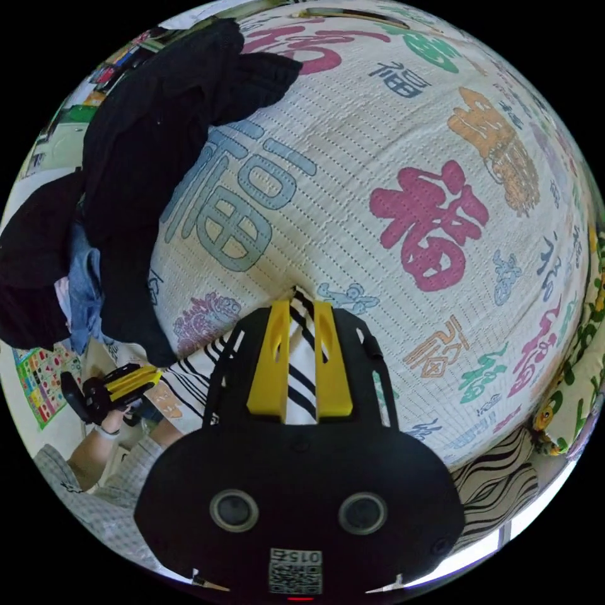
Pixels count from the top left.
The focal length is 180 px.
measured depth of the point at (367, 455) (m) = 0.04
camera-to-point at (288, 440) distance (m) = 0.05
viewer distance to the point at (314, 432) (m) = 0.05
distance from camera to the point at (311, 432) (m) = 0.05
